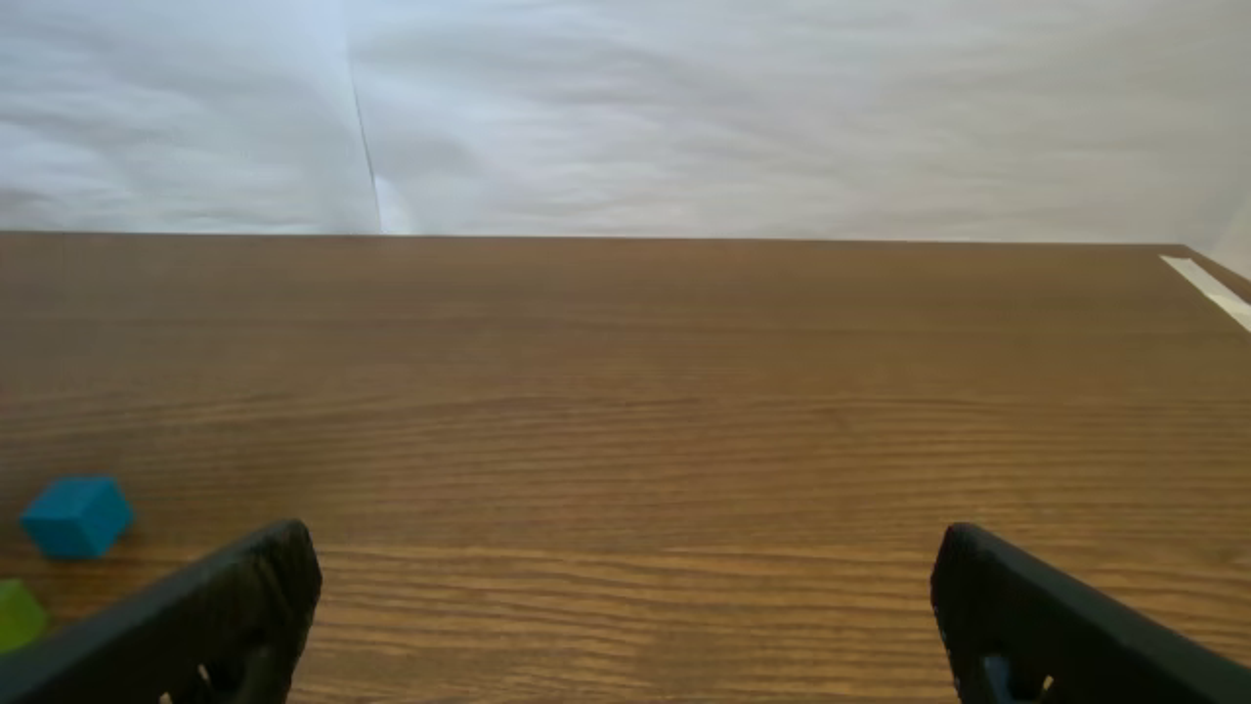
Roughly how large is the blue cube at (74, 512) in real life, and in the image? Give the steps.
Actual size ≈ 4.0 cm
Opposite edges: (48, 486), (108, 546)
Size in the image = √((108 - 48)² + (546 - 486)²) = 85 px
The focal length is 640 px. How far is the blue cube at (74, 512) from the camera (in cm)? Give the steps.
Depth = focal length · actual size / size in the image = 640 · 4.0 / 85 = 30.1 cm
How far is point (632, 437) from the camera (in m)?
0.386
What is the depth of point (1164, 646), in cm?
6.4
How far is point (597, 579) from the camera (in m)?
0.299
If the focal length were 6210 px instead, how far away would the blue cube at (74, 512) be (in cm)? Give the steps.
Depth = focal length · actual size / size in the image = 6210 · 4.0 / 85 = 292.2 cm
